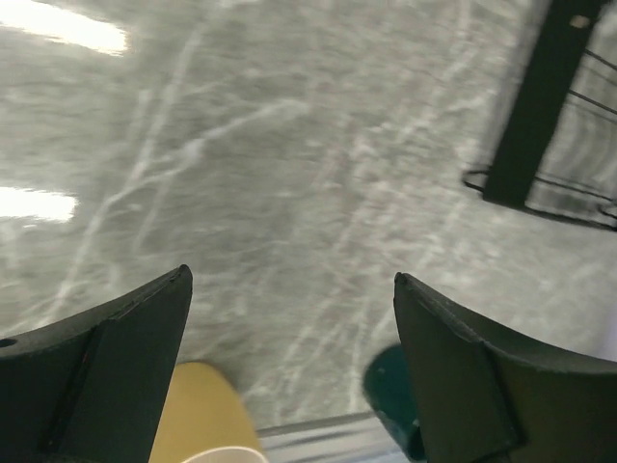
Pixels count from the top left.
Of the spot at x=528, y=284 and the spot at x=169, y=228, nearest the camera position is the spot at x=169, y=228.
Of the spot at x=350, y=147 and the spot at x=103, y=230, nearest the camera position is the spot at x=103, y=230.
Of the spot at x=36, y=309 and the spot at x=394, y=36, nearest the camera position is the spot at x=36, y=309.
